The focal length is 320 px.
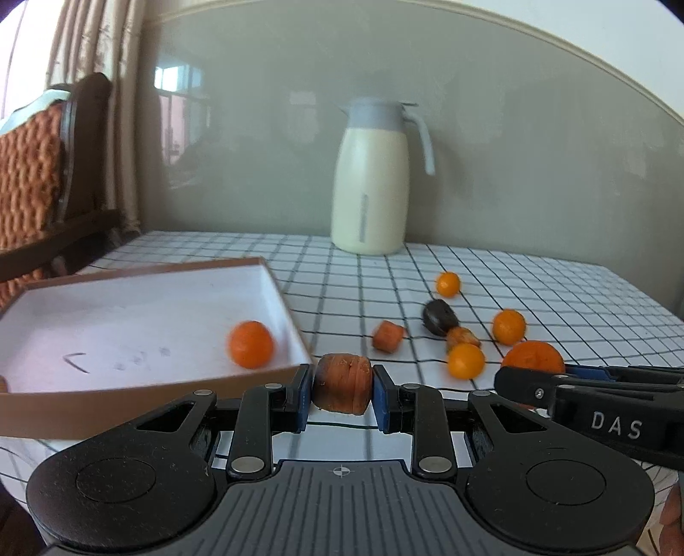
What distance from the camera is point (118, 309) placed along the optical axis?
31.3 cm

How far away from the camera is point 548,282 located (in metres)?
0.494

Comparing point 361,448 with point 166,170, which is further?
point 166,170

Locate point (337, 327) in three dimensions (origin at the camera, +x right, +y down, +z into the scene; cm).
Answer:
(-0.5, 3.4, 32.9)

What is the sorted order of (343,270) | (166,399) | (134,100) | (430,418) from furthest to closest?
(134,100) → (343,270) → (166,399) → (430,418)

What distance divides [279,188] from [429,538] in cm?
67.2

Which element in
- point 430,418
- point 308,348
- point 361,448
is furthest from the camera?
point 308,348

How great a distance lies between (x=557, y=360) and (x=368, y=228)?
408 millimetres

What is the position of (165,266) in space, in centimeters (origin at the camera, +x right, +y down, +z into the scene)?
(-20.7, -3.4, 33.3)

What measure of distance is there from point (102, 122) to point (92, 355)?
2.006 feet

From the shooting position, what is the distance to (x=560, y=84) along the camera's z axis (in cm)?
49.9

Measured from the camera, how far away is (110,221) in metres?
0.570

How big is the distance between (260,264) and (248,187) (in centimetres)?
35.1

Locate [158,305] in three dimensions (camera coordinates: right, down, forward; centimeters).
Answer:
(-21.5, 1.2, 33.1)

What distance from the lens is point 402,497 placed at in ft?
0.167

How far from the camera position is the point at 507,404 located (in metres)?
0.083

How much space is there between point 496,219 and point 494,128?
20.8 cm

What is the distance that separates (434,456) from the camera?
0.063 m

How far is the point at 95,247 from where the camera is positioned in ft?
1.805

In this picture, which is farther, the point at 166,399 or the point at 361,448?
the point at 361,448

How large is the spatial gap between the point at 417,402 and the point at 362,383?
0.041 metres

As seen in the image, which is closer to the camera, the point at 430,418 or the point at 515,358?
the point at 430,418

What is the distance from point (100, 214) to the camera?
20.91 inches
